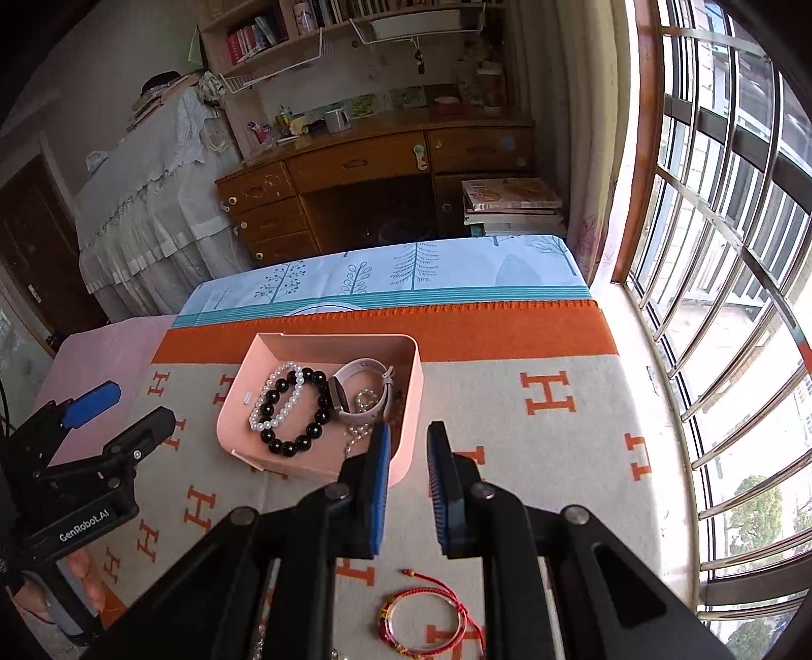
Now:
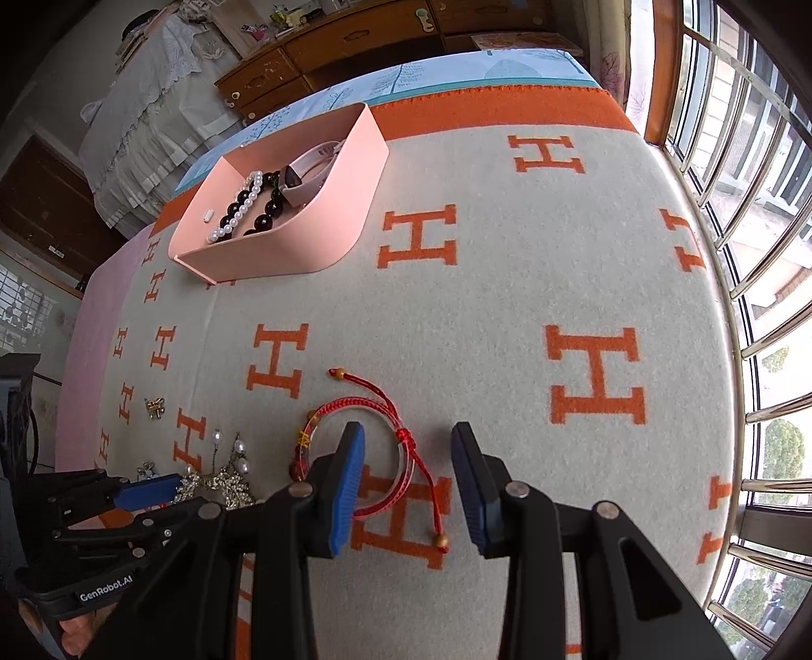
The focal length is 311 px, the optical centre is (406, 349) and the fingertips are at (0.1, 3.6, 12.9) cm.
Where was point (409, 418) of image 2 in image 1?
[462, 598]
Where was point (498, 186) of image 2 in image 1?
[513, 429]
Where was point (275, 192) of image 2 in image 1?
[323, 400]
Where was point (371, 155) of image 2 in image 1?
[417, 392]
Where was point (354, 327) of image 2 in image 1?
[416, 541]
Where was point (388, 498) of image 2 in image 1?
[450, 644]
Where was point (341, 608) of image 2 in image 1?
out of view
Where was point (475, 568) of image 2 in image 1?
out of view
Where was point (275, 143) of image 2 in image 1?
[317, 343]
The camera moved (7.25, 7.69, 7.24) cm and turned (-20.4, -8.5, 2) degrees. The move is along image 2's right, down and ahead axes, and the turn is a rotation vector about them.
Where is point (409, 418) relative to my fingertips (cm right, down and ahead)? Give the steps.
In image 1: (462, 598)
Lens distortion: too large to triangulate
Estimated depth ≈ 14.1 cm
Right of the camera = (x − centre x) × depth / focal length = (409 − 406) × 14.1 / 311 = 0.1 cm
Down from the camera = (y − centre y) × depth / focal length = (418 − 349) × 14.1 / 311 = 3.1 cm
From the fingertips = (right, down, depth) − fingertips = (0.1, 3.1, 14.1) − (0.1, 3.6, 12.9) = (0.0, -0.5, 1.2) cm
Is that point where the fingertips would close? maybe
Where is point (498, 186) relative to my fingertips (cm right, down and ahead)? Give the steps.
In image 1: (513, 429)
Lens distortion: too large to triangulate
Estimated depth ≈ 16.6 cm
Right of the camera ≈ 5.6 cm
Down from the camera ≈ -10.0 cm
From the fingertips = (right, down, depth) − fingertips = (5.6, -10.0, 16.6) − (0.1, 3.6, 12.9) = (5.5, -13.6, 3.7) cm
Is that point where the fingertips would close? no
